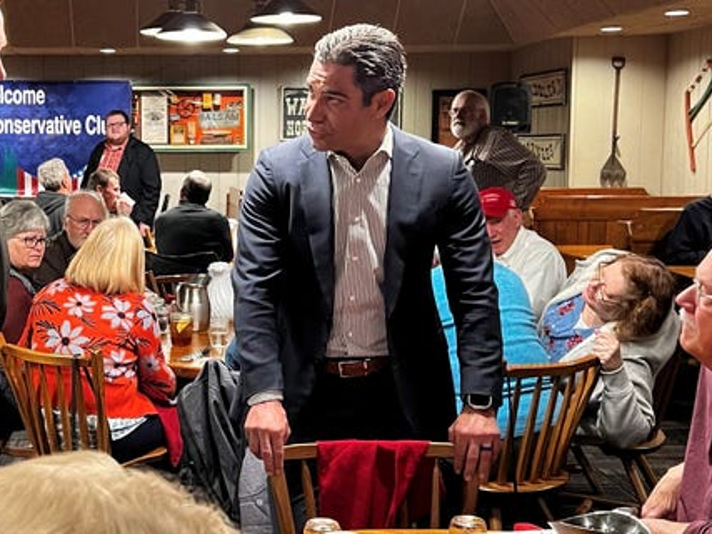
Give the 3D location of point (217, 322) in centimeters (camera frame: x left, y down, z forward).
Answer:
(49, 20, 409)

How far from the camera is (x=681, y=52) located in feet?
30.4

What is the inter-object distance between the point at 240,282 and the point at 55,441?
4.56 ft

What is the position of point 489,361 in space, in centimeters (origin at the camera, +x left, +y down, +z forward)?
(-28, 19, 239)

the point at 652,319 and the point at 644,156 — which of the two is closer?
the point at 652,319

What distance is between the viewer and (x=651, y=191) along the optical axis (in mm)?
9789

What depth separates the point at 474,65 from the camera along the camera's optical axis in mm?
10912

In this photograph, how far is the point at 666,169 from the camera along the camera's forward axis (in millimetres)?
9632

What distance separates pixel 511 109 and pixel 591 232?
127 inches

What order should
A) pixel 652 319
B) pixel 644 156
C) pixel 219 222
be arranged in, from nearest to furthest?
pixel 652 319 < pixel 219 222 < pixel 644 156

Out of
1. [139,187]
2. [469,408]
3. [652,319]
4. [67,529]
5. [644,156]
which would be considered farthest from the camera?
[644,156]

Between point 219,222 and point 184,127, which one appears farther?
point 184,127

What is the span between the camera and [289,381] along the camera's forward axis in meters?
2.41

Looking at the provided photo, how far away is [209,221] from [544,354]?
3.32 metres

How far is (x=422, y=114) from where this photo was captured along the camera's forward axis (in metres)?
10.9

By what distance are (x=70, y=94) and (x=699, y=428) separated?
945 cm

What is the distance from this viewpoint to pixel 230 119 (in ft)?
36.0

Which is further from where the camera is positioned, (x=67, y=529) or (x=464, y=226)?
(x=464, y=226)

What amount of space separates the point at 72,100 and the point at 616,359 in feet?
27.9

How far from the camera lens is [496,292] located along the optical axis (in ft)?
8.05

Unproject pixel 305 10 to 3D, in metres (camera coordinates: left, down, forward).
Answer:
(0.28, -1.41, 6.40)

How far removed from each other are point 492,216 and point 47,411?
1767mm

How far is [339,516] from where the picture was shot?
2182 mm
